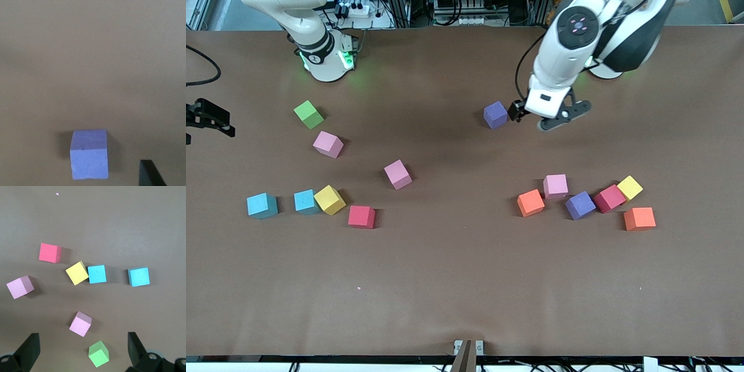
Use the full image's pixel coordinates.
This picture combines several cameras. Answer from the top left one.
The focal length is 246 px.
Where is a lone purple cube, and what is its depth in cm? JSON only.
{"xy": [90, 154], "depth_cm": 38.9}
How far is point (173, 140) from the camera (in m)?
0.442
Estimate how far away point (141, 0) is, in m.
0.369
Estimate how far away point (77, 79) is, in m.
0.415
